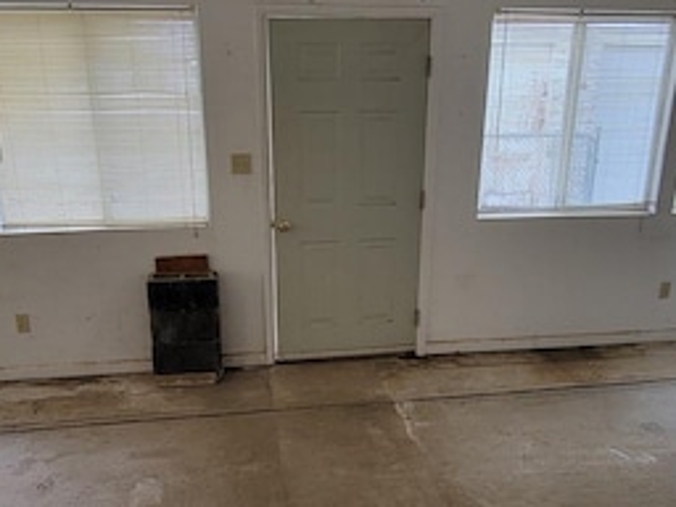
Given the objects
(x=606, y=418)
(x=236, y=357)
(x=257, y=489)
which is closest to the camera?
(x=257, y=489)

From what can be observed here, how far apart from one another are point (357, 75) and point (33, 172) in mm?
1910

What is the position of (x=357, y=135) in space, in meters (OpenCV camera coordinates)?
(0.11, -0.66, 4.00)

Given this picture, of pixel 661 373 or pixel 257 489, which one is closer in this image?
pixel 257 489

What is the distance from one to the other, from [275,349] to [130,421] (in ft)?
3.41

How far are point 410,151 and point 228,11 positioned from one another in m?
1.28

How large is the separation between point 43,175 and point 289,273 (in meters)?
1.50

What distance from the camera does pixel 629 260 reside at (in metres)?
4.44

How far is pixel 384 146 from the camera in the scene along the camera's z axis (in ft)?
13.3

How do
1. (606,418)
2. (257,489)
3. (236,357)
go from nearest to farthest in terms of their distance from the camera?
(257,489) → (606,418) → (236,357)

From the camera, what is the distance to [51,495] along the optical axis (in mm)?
2847

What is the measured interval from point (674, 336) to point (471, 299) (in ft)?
4.97

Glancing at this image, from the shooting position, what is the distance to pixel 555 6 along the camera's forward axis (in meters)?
4.03

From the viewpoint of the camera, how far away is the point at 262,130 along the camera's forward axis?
391cm

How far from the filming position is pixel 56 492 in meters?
2.87

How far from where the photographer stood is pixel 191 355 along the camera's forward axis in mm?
3977

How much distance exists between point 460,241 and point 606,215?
3.18ft

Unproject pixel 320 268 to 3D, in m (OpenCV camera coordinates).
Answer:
(-0.11, 0.11, 4.14)

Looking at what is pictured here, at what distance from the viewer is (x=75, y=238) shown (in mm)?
3880

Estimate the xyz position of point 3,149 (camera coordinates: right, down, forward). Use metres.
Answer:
(-1.84, -0.55, 3.75)

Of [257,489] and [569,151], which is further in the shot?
[569,151]

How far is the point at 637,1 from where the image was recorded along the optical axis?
4.08 m

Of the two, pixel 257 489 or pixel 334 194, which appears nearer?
pixel 257 489
